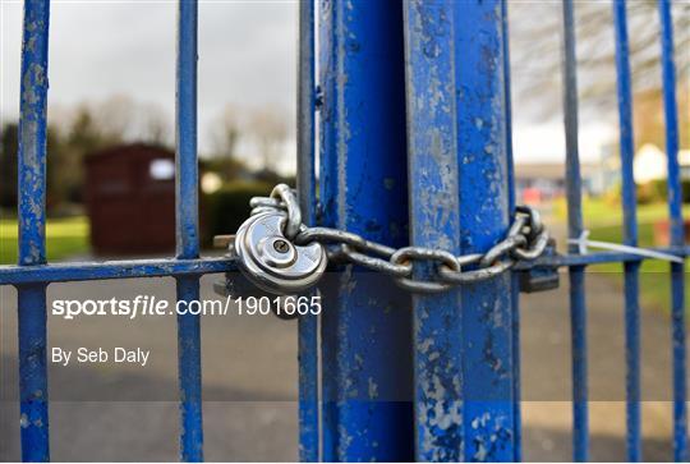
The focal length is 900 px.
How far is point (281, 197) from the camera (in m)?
0.727
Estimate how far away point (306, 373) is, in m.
0.747
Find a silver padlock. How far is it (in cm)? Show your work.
Location: (276, 256)
Opposite edges: (239, 229), (314, 283)
Span in pixels = √((314 − 239)² + (283 − 229)²) = 92 px
Physical span ≈ 7.0 cm
Depth = focal length × physical span / span in pixels = 900 × 7.0 / 92 = 68.5 cm
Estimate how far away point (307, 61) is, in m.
0.751
